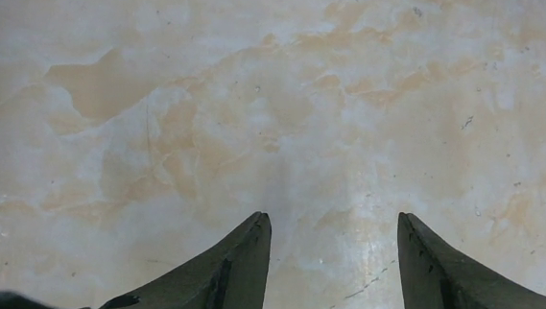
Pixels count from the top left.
<question>From the camera, how far is the point at (460, 144)? Round it. Write numbers in words.</question>
<answer>nine inches</answer>
<question>Of the point at (61, 22) and the point at (462, 262), which lies nearer to the camera?</question>
<answer>the point at (462, 262)</answer>
<question>Straight-line distance, the point at (61, 22) to the point at (460, 144)? Round it. Write numbers in words.</question>
<answer>eight inches</answer>
<question>distance camera the point at (174, 200)
Round it. Write numbers in words.</question>
<answer>eight inches</answer>
